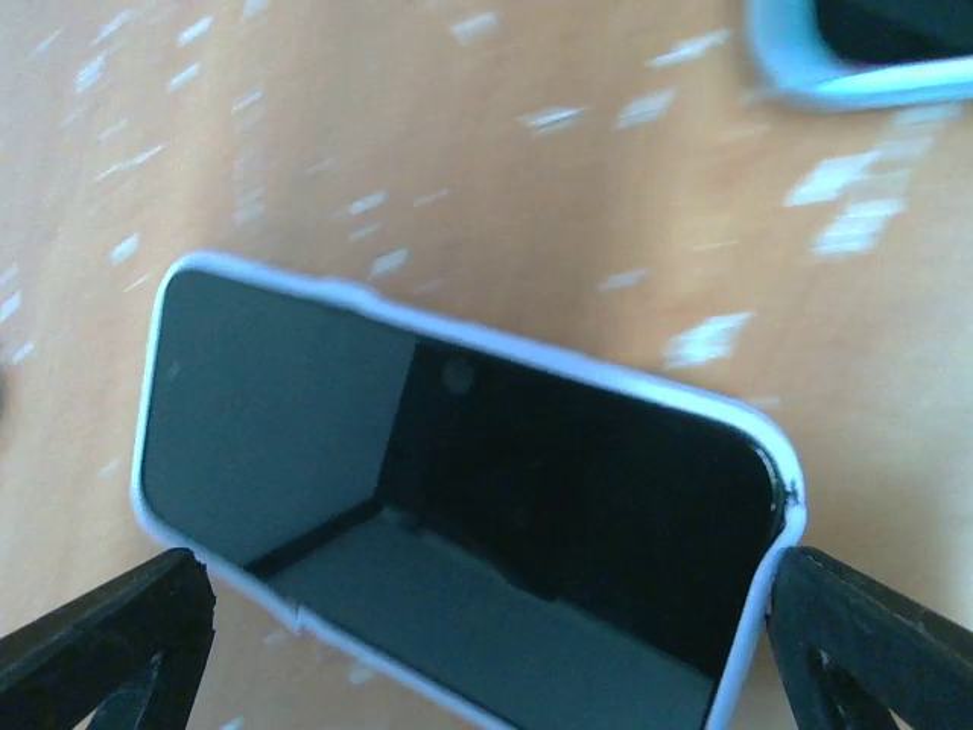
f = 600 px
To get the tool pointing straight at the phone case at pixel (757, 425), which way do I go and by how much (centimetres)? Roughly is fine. right 5, then up 2
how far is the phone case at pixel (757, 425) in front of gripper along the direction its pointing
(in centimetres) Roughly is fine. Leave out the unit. 2
